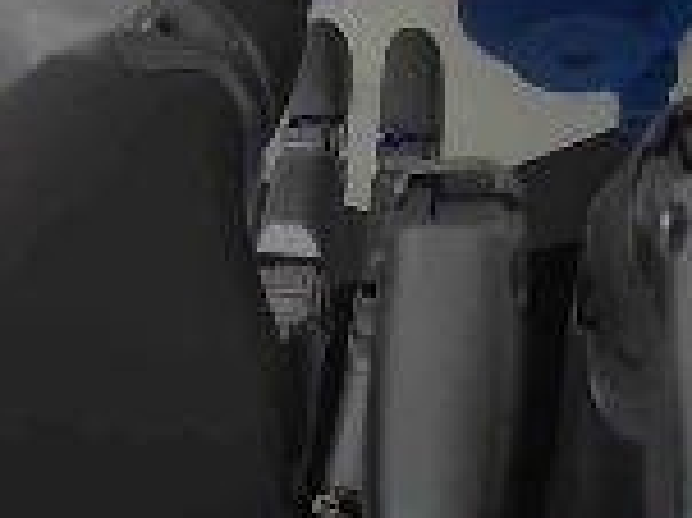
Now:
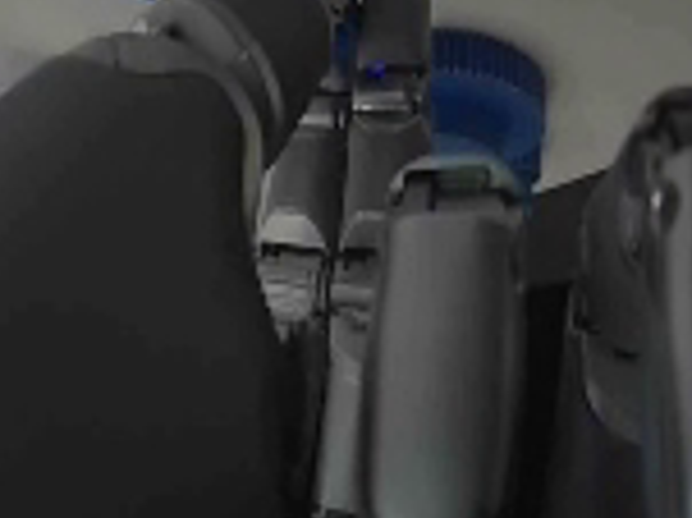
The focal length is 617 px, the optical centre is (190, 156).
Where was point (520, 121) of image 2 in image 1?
out of view
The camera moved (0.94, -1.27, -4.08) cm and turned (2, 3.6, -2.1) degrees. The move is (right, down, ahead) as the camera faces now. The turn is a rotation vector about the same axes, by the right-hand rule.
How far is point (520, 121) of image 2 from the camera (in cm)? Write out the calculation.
Same point in image 1: out of view, so can't triangulate
Estimated depth ~ 15.9 cm
